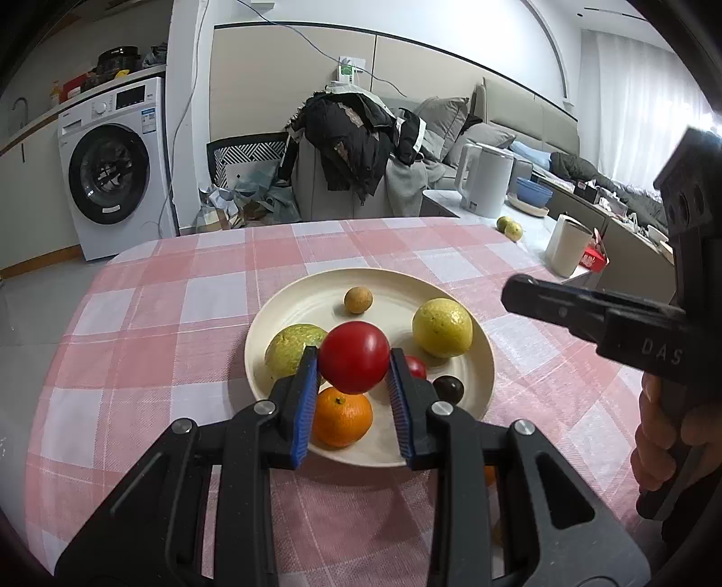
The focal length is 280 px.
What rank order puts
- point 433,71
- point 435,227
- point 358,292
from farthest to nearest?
1. point 433,71
2. point 435,227
3. point 358,292

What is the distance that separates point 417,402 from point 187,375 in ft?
0.624

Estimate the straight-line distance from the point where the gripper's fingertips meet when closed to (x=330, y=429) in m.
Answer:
0.053

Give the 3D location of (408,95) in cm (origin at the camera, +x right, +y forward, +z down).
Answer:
(37.2, 154.8, -127.1)

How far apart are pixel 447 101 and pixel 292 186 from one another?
3.347 ft

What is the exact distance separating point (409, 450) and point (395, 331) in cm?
18.1

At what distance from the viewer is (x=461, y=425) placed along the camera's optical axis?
69 mm

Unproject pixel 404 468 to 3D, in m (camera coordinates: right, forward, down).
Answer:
(0.034, 0.151, 0.121)

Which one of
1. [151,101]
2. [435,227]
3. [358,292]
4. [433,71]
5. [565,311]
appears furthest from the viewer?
[433,71]

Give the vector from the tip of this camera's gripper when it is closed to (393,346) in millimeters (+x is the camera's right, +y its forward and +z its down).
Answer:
(35, 105, 20)

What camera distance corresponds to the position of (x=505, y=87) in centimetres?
155.2

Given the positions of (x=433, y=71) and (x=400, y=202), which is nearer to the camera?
(x=400, y=202)

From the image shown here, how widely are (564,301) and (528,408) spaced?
0.133 meters

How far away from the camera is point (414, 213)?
119.2cm

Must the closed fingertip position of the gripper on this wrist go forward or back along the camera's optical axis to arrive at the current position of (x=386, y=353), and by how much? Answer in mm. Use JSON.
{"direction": "back", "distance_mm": 20}

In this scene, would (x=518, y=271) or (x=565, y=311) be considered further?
(x=518, y=271)

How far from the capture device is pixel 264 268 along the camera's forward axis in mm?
318

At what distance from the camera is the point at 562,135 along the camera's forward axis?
2003 millimetres

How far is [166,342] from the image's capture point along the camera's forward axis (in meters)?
0.210

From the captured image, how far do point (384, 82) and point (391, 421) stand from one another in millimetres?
1908

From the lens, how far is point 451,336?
0.199 meters

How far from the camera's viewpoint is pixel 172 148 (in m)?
0.925

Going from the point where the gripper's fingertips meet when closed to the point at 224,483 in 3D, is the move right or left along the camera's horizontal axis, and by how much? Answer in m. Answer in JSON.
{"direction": "left", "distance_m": 0.030}

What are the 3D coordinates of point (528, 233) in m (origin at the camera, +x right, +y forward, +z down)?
(0.554, 0.743, -0.155)

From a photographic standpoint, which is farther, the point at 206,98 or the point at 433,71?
the point at 433,71

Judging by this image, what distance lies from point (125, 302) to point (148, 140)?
104.9 centimetres

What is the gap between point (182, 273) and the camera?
295mm
